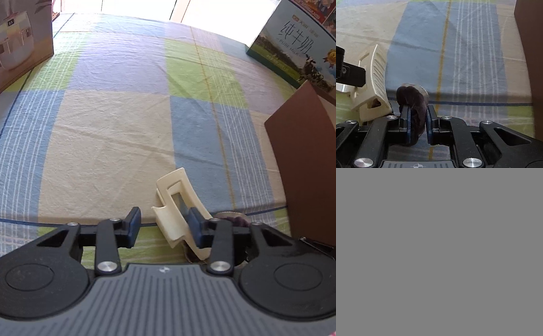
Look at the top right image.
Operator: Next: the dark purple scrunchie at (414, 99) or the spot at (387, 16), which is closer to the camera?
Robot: the dark purple scrunchie at (414, 99)
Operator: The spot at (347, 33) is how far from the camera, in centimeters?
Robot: roughly 25.4 cm
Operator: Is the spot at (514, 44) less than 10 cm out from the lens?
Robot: no
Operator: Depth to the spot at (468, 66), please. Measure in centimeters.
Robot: roughly 21.6 cm
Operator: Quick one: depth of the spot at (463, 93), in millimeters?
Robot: roughly 198 mm
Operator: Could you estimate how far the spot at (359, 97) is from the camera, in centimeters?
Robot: roughly 15.6 cm
